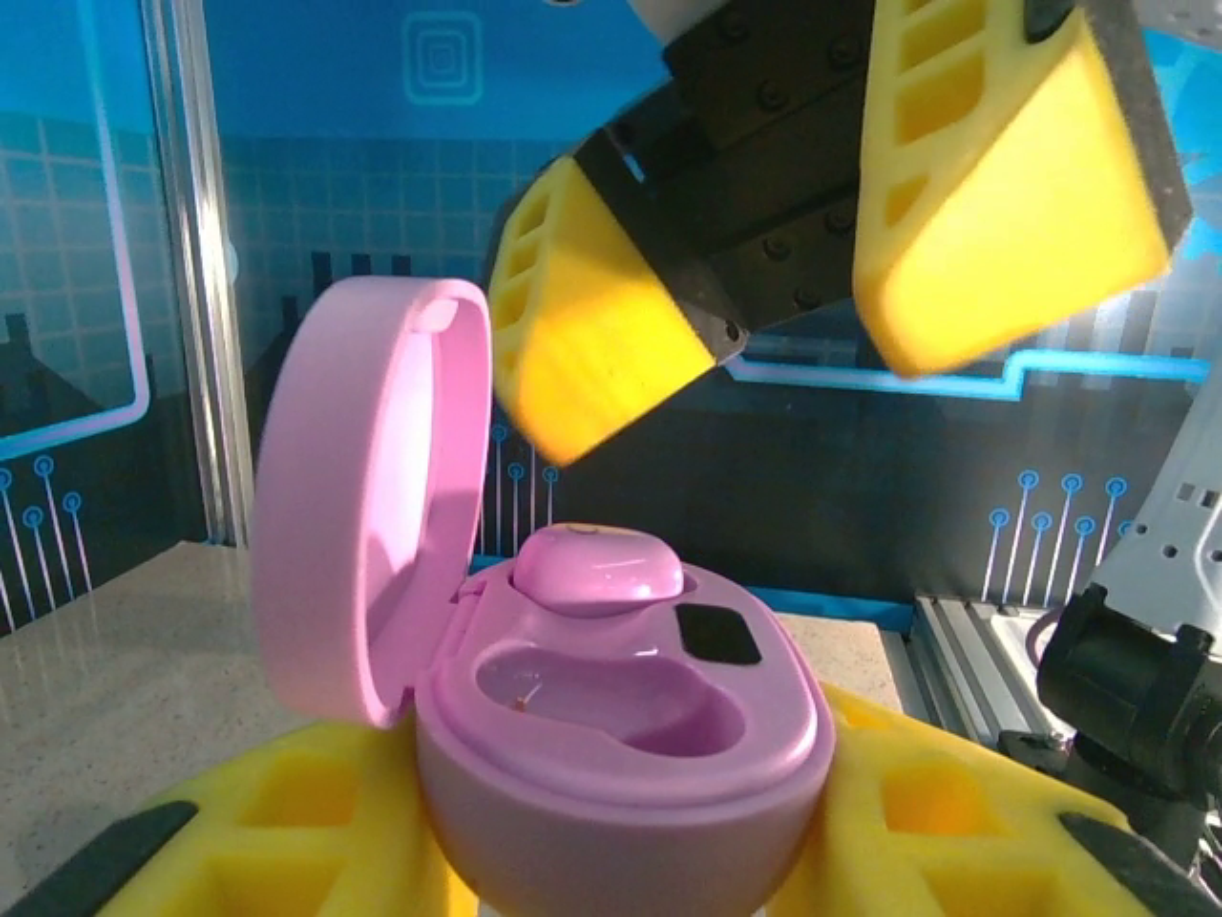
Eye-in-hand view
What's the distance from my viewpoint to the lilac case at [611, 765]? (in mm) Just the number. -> 57
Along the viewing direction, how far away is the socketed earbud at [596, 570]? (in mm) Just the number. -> 88
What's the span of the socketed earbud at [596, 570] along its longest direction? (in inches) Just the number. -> 0.8
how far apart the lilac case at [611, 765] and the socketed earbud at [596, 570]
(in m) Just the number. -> 0.033
